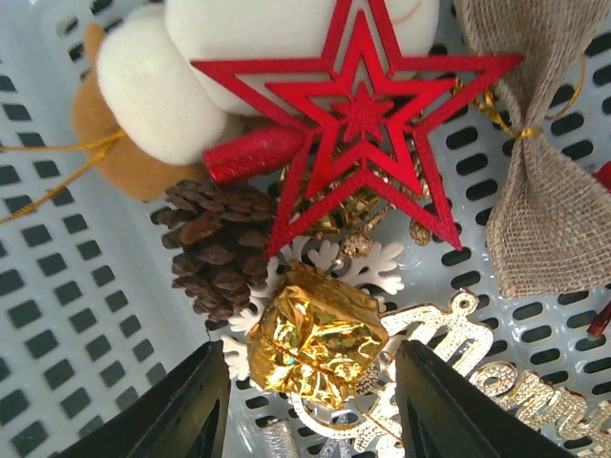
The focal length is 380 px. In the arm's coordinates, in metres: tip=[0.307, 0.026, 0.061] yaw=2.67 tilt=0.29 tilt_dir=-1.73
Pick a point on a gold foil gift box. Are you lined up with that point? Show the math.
Gold foil gift box: pixel (317, 339)
Going straight down, the gripper lands at: (315, 343)
Offset right in the image ~ 0.000 m
Offset up in the image ~ 0.001 m
Image right, in the arm's axes = (cos(yaw), sin(yaw)) = (cos(2.67), sin(2.67)) = (-0.891, 0.454)
Image up, in the arm's axes = (-sin(yaw), cos(yaw)) = (-0.454, -0.891)
Move = offset right * image right + offset up * image up = 0.000 * (-0.891, 0.454) + 0.001 * (-0.454, -0.891) = (0.000, -0.001) m
Target = tip + move = (0.307, 0.026) + (0.000, -0.001) = (0.307, 0.025) m
Distance to move = sqrt(0.000**2 + (-0.001)**2) = 0.001 m
Lined up (within 0.02 m)? 0.001 < 0.02, so yes
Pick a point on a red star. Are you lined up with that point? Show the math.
Red star: pixel (491, 67)
Going straight down, the gripper lands at: (315, 343)
Offset right in the image ~ 0.049 m
Offset up in the image ~ 0.076 m
Image right, in the arm's axes = (cos(yaw), sin(yaw)) = (cos(2.67), sin(2.67)) = (-0.891, 0.454)
Image up, in the arm's axes = (-sin(yaw), cos(yaw)) = (-0.454, -0.891)
Move = offset right * image right + offset up * image up = 0.049 * (-0.891, 0.454) + 0.076 * (-0.454, -0.891) = (-0.078, -0.045) m
Target = tip + move = (0.307, 0.026) + (-0.078, -0.045) = (0.229, -0.019) m
Distance to move = sqrt((-0.078)**2 + (-0.045)**2) = 0.090 m
Lined up (within 0.02 m)? 0.090 >= 0.02, so no
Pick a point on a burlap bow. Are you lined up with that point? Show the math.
Burlap bow: pixel (548, 238)
Going straight down, the gripper lands at: (315, 343)
Offset right in the image ~ 0.073 m
Offset up in the image ~ 0.025 m
Image right, in the arm's axes = (cos(yaw), sin(yaw)) = (cos(2.67), sin(2.67)) = (-0.891, 0.454)
Image up, in the arm's axes = (-sin(yaw), cos(yaw)) = (-0.454, -0.891)
Move = offset right * image right + offset up * image up = 0.073 * (-0.891, 0.454) + 0.025 * (-0.454, -0.891) = (-0.076, 0.011) m
Target = tip + move = (0.307, 0.026) + (-0.076, 0.011) = (0.231, 0.037) m
Distance to move = sqrt((-0.076)**2 + 0.011**2) = 0.077 m
Lined up (within 0.02 m)? 0.077 >= 0.02, so no
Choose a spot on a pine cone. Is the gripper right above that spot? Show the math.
Pine cone: pixel (220, 226)
Going straight down, the gripper lands at: (315, 343)
Offset right in the image ~ -0.028 m
Offset up in the image ~ 0.032 m
Image right, in the arm's axes = (cos(yaw), sin(yaw)) = (cos(2.67), sin(2.67)) = (-0.891, 0.454)
Image up, in the arm's axes = (-sin(yaw), cos(yaw)) = (-0.454, -0.891)
Move = offset right * image right + offset up * image up = -0.028 * (-0.891, 0.454) + 0.032 * (-0.454, -0.891) = (0.010, -0.041) m
Target = tip + move = (0.307, 0.026) + (0.010, -0.041) = (0.317, -0.015) m
Distance to move = sqrt(0.010**2 + (-0.041)**2) = 0.042 m
Lined up (within 0.02 m)? 0.042 >= 0.02, so no
